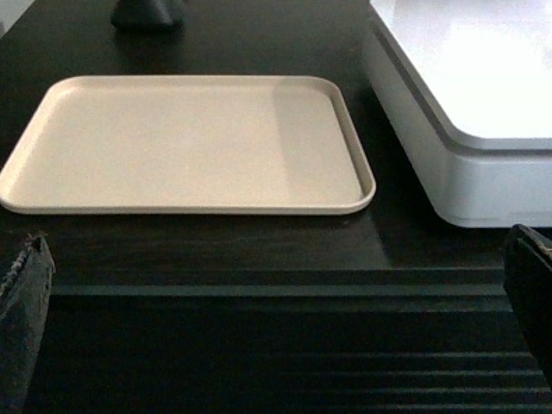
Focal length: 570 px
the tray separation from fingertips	16.1 in
